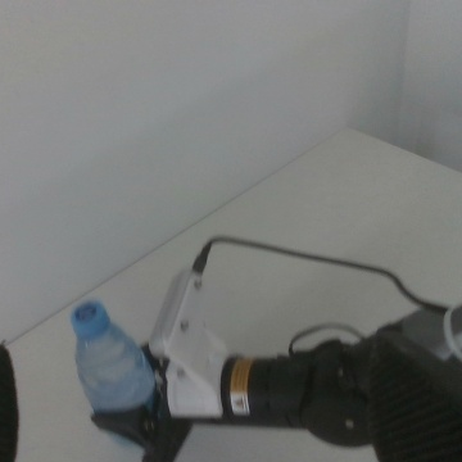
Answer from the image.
Q1. Looking at the bottle at 116,374, how wide is it (cm)?
A1. 5.4 centimeters

Q2. How long would the bottle at 116,374 be if I held it up to a ruler (cm)?
A2. 10.1 centimeters

Q3. What is the depth value of the bottle at 116,374 (cm)?
A3. 49.6 centimeters

